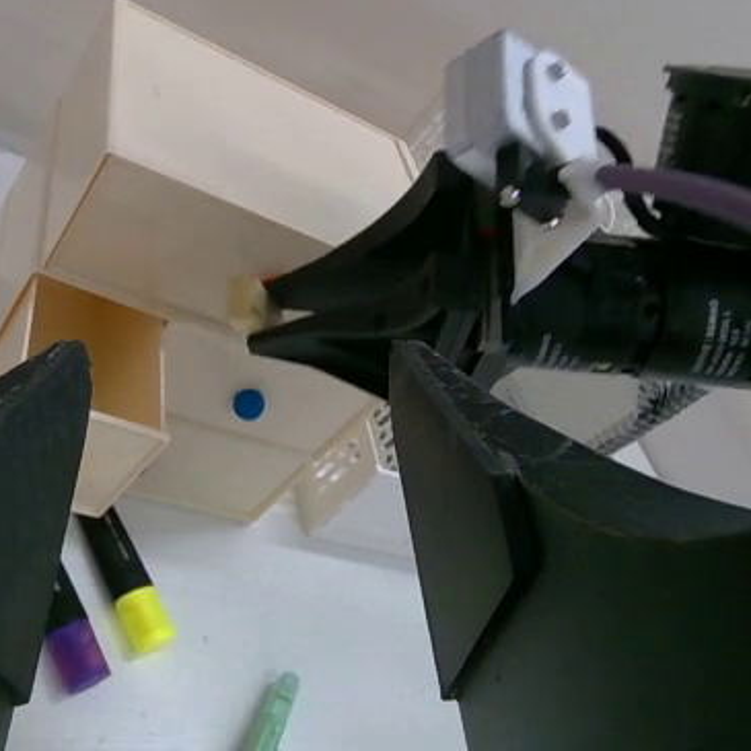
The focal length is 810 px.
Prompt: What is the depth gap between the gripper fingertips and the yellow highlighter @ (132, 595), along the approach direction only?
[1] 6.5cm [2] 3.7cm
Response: [1]

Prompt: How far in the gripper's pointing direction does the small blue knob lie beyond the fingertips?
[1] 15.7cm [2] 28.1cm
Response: [1]

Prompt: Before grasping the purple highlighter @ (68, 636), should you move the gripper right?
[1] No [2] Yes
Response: [1]

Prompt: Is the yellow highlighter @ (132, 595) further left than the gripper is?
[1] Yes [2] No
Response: [1]

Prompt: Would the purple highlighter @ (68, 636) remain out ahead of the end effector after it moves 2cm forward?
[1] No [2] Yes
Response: [2]

